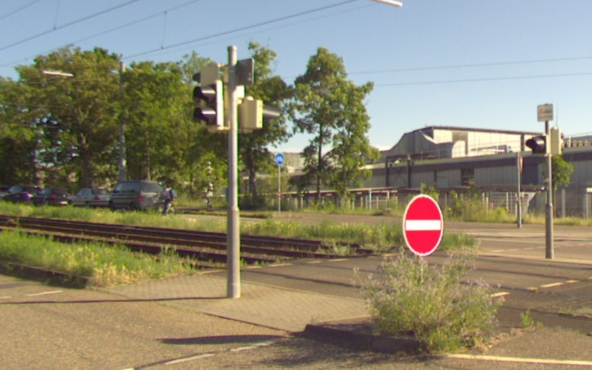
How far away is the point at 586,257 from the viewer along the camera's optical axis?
1531 centimetres

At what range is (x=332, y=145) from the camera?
45.8 m

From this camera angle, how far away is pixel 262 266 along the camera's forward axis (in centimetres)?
1320

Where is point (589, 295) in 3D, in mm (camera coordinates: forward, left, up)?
(8999, -3911, -1456)

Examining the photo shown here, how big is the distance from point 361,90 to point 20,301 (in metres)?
34.2

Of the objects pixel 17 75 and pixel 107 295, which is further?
pixel 17 75

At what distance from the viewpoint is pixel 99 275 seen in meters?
11.6

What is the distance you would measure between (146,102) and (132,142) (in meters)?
3.87

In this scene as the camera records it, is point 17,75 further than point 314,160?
Yes

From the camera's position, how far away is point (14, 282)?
12557 millimetres

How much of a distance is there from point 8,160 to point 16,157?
39.7 inches

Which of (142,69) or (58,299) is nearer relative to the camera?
(58,299)

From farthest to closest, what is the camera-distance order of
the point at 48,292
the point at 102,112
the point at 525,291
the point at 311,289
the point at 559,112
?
the point at 102,112 → the point at 559,112 → the point at 48,292 → the point at 311,289 → the point at 525,291

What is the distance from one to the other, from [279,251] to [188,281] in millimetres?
5344

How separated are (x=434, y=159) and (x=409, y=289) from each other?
66356 mm

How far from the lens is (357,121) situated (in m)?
42.3

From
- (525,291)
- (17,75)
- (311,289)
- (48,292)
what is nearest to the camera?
(525,291)

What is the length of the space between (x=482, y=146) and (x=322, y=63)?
121ft

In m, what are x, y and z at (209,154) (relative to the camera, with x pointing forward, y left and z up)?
(53.75, 6.04, 2.17)

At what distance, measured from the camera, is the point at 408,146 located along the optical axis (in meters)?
75.1

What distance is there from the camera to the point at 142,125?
56387 millimetres

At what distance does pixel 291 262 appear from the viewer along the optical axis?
14.9 meters

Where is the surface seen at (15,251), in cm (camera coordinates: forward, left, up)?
(1436, 505, -118)
